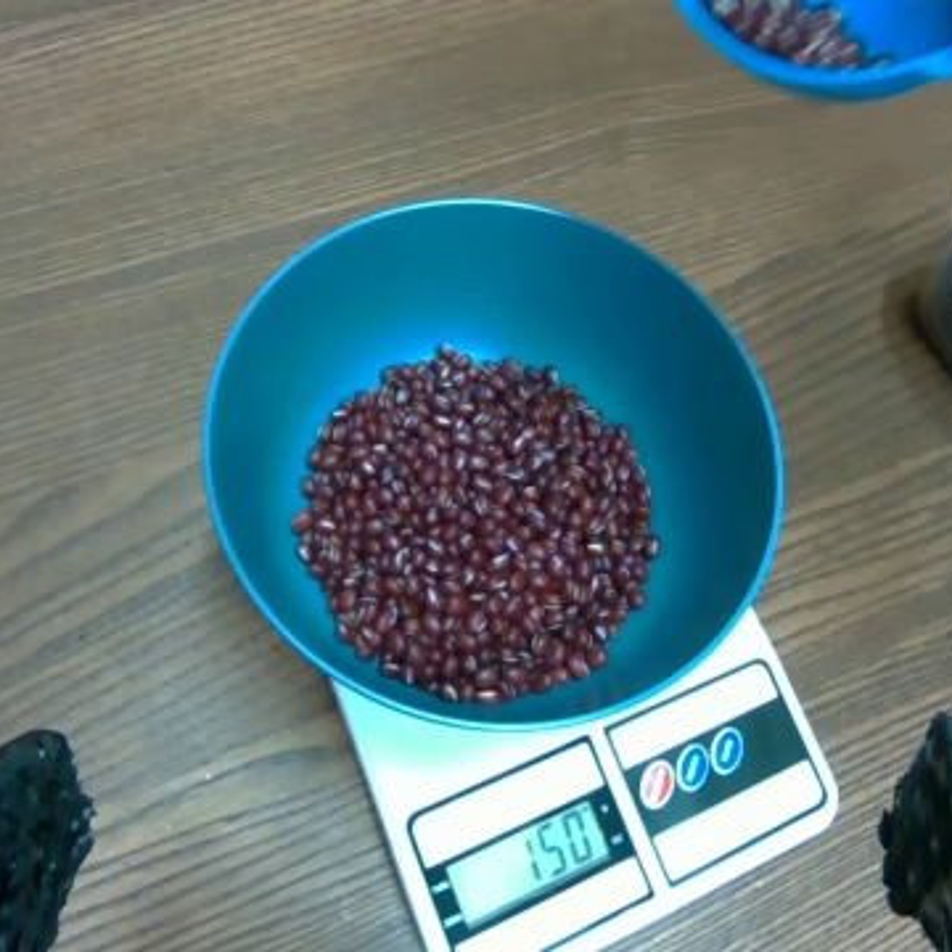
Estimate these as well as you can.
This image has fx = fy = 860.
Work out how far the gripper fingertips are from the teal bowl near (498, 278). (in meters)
around 0.23 meters
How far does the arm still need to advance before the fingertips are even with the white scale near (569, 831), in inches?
around 5 inches
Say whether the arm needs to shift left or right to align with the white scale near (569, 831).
right
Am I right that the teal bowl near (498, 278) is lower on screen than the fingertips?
no
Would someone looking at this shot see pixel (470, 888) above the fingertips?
no
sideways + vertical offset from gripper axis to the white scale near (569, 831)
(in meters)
right 0.02 meters, down 0.16 meters
